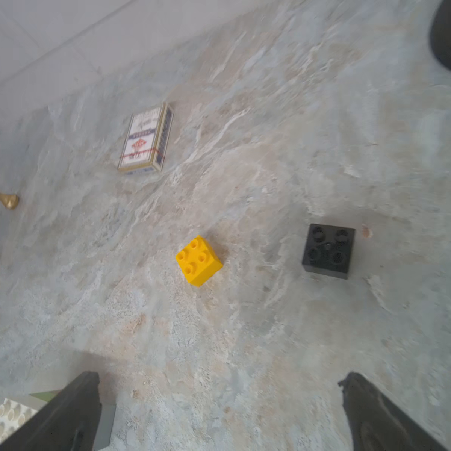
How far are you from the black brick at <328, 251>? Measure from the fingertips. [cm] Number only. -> 13.1
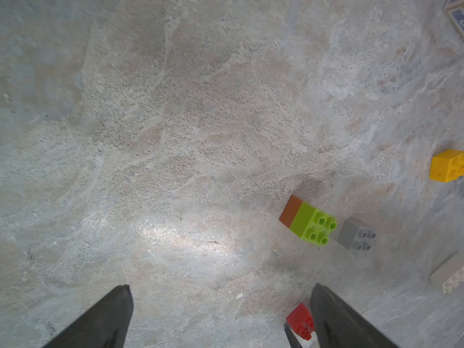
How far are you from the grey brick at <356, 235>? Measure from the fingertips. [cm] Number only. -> 22.4
